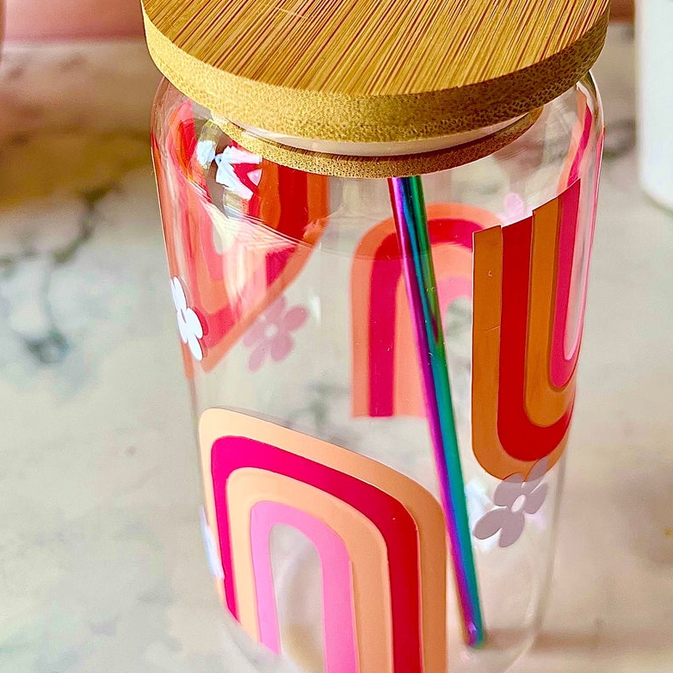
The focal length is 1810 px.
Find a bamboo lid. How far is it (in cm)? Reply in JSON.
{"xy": [387, 45], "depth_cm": 28.7}
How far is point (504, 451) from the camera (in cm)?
34.1
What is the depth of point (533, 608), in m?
0.385
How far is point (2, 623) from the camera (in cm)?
38.5
